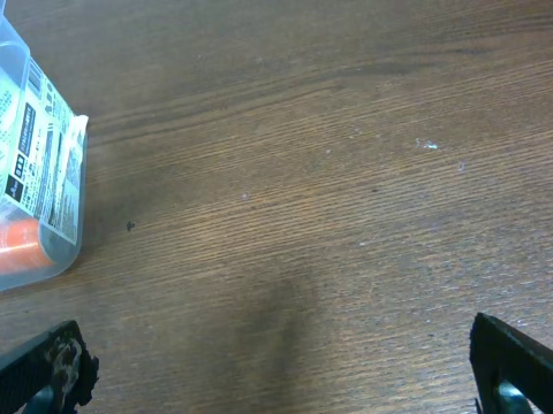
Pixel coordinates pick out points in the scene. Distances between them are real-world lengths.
1. I'd like to know the distance between point <350, 296> and point <449, 274>. Roughly is fine. Say it as you would aloud.
Five centimetres.
2. Work out how far point <350, 296> is from the camera's viewpoint. Roughly is fine. Say it as you would aloud.
Eighteen centimetres.
3. Can you estimate how far point <487, 194> is from point <247, 309>? Roughly is fine. Say it as you would aloud.
Fourteen centimetres.
4. Tell me the distance between the camera and point <426, 316>. Roughly is fine. Say it as you would aloud.
Seventeen centimetres.
